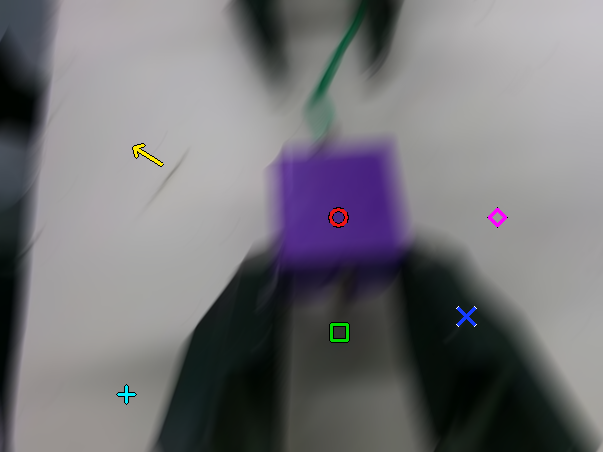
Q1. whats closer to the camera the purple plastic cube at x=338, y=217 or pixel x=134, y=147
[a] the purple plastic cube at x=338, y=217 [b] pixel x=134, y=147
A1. a

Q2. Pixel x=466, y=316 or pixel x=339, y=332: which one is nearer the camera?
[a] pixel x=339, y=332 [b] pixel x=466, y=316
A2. b

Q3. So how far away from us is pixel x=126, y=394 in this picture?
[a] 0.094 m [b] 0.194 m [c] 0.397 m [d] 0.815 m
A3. a

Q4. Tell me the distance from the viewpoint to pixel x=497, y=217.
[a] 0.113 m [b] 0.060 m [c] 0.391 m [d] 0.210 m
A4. a

